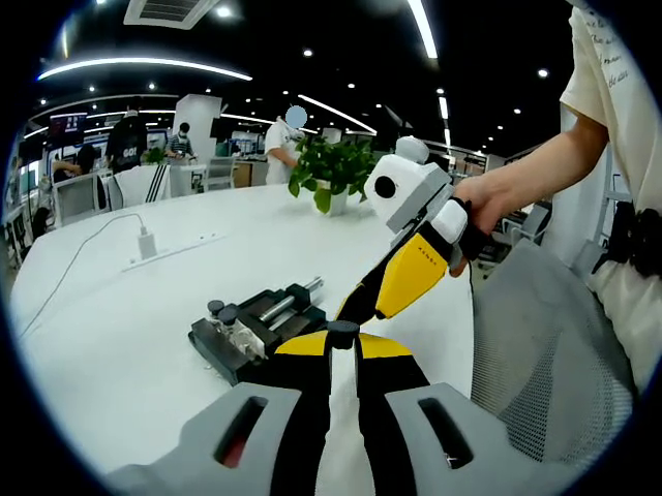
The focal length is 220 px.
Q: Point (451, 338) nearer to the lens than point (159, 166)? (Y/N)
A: Y
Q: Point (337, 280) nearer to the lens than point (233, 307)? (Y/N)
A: N
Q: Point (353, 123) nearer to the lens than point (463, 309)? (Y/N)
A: N
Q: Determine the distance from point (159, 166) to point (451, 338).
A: about 1317 mm
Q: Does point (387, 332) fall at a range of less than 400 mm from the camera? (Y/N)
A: Y
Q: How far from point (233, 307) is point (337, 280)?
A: about 213 mm
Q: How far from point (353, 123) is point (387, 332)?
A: about 5970 mm
